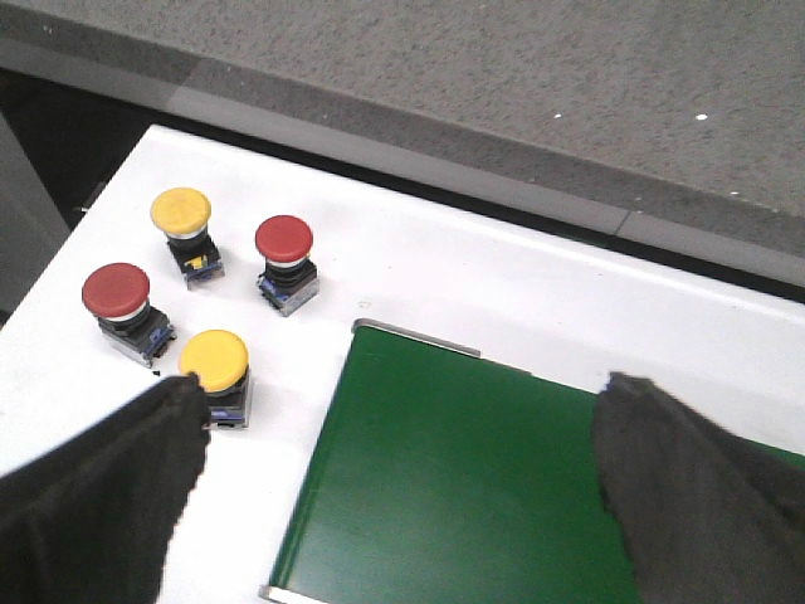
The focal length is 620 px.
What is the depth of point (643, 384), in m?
0.100
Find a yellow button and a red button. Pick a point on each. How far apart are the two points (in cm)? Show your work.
Yellow button: pixel (214, 355), depth ≈ 35.3 cm
Red button: pixel (116, 290), depth ≈ 36.9 cm
Gap in the image plane ≈ 7.3 cm
Depth gap = 36.9 - 35.3 = 1.6 cm
Distance = sqrt(gap in the image plane^2 + depth gap^2) = sqrt(7.3^2 + 1.6^2) = 7.5 cm
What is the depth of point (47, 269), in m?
0.455
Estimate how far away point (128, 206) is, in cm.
49.4
